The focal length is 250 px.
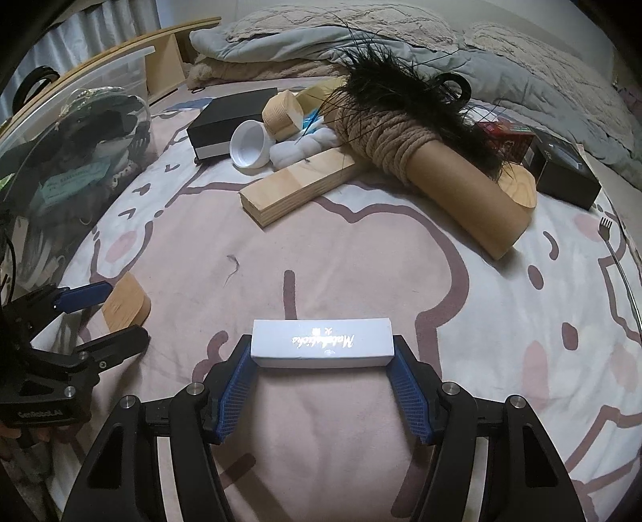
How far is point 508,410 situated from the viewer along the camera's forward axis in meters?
0.06

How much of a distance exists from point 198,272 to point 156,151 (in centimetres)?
34.1

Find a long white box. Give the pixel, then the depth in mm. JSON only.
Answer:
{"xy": [321, 342], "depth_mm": 104}

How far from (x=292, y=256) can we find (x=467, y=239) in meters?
0.12

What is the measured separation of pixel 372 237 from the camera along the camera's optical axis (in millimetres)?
162

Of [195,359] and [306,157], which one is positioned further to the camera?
[306,157]

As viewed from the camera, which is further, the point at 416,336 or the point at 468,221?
the point at 468,221

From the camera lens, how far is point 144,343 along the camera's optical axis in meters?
0.12

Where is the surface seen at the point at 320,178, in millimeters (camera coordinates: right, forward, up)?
(-2, 184, 76)

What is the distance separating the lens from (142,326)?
0.13 meters

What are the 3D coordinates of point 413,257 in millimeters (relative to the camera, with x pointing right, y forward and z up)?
(57, 149, 11)

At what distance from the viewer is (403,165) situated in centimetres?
15.9

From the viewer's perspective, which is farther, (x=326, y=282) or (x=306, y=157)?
(x=306, y=157)

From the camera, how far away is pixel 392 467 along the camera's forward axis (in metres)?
0.08

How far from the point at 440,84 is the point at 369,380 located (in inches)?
9.01

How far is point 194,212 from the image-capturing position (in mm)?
194

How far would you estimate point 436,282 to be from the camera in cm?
13.8

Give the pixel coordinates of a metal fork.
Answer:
(620, 265)

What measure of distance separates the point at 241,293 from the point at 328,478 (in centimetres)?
11.2
